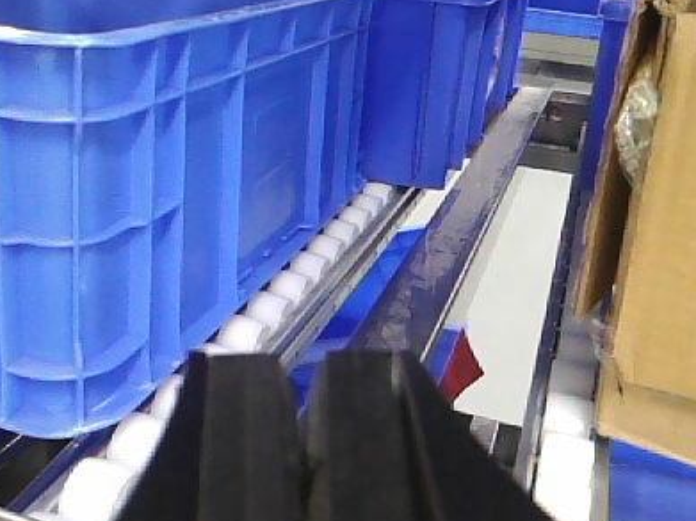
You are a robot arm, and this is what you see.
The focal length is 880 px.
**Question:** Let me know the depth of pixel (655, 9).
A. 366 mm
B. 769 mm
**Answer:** A

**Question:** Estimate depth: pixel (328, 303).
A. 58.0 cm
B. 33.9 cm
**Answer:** A

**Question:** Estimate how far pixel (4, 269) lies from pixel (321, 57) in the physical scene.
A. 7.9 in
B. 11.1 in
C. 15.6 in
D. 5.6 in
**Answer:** B

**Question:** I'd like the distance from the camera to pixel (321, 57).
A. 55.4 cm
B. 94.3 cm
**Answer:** A

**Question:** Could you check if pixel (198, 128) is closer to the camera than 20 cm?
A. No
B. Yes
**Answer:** A

